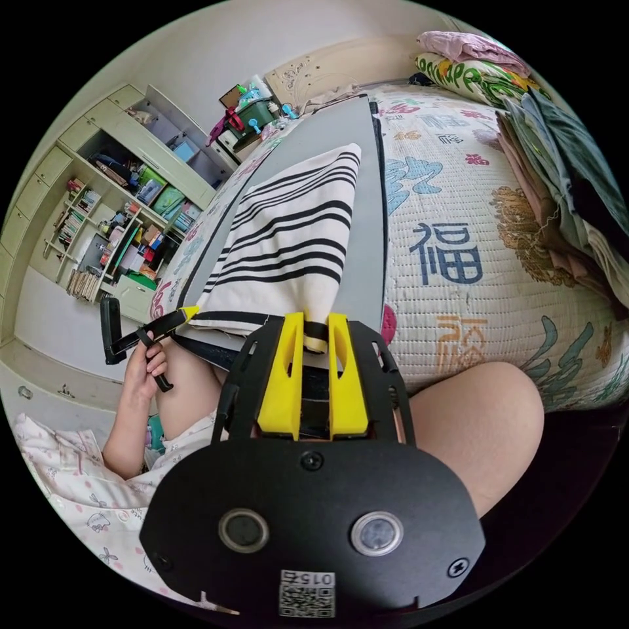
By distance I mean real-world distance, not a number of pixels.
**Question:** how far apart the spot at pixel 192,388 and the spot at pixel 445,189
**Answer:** 71 cm

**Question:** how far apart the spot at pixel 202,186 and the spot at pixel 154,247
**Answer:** 136 cm

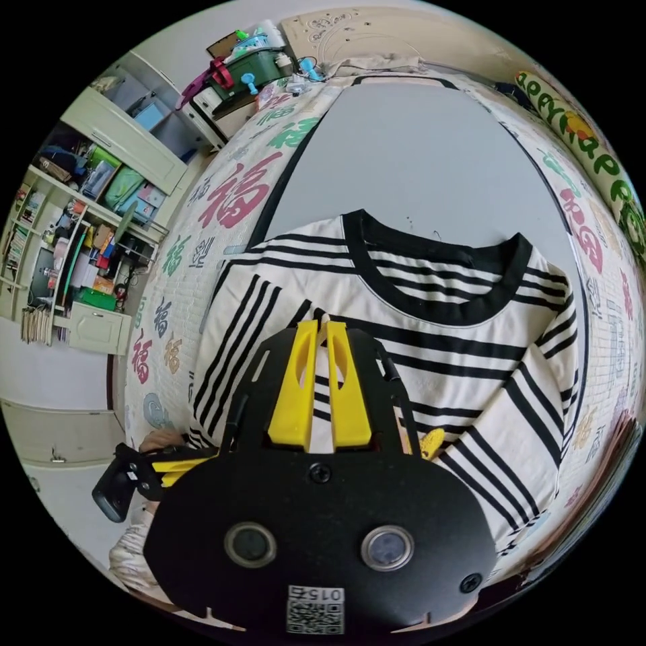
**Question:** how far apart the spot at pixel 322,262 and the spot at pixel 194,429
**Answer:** 39 cm

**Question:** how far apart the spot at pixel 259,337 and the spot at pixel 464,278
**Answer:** 28 cm

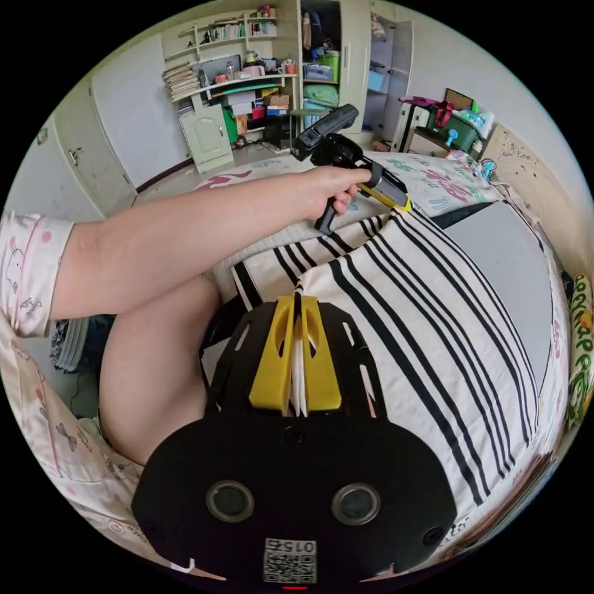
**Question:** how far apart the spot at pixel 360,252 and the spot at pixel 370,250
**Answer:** 2 cm

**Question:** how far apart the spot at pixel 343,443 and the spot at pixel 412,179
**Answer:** 69 cm

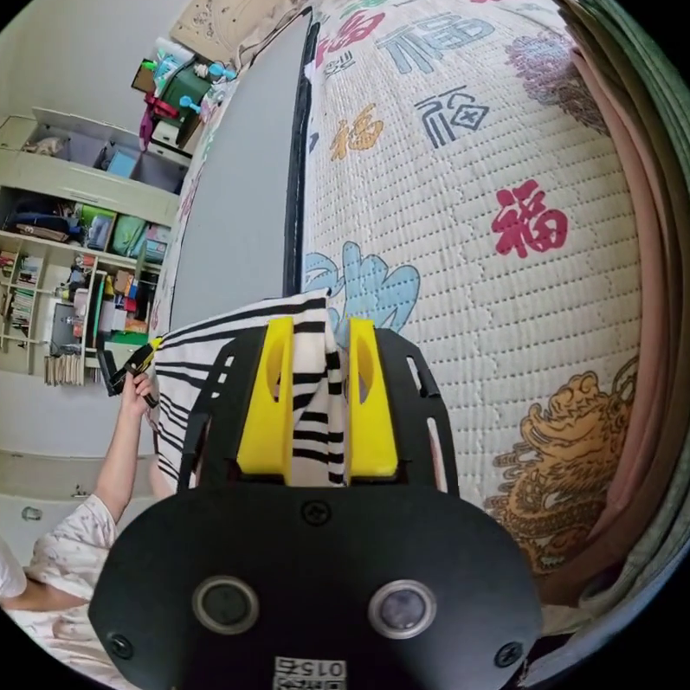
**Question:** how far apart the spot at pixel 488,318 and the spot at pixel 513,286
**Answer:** 3 cm

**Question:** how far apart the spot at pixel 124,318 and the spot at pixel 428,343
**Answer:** 363 cm

